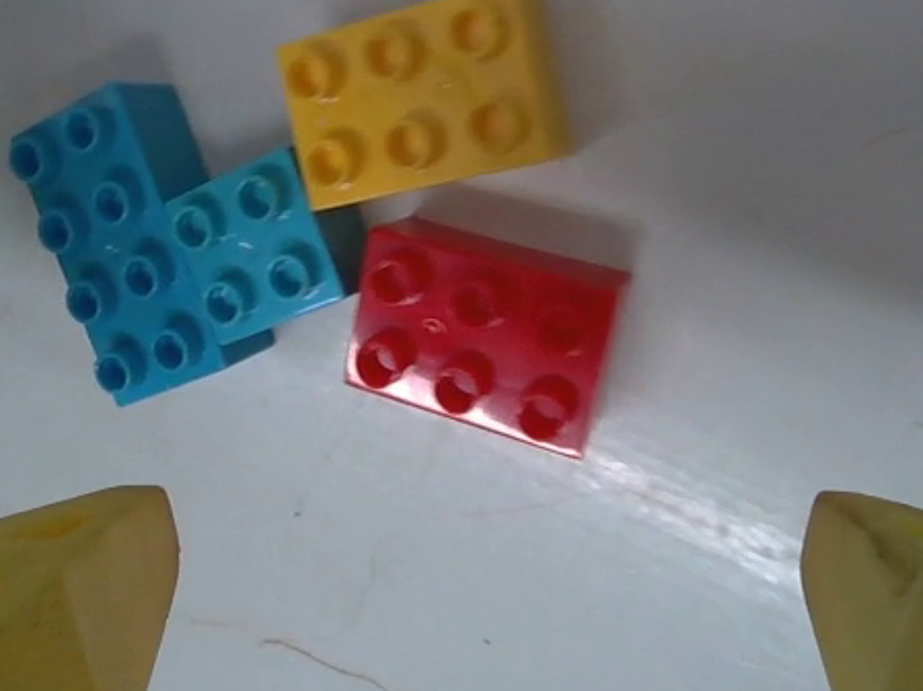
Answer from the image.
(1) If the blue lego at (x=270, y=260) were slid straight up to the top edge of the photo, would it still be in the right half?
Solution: no
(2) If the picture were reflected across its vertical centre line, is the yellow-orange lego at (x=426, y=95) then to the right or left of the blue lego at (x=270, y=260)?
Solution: left
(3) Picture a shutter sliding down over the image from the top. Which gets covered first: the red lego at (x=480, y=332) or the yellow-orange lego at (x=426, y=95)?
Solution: the yellow-orange lego
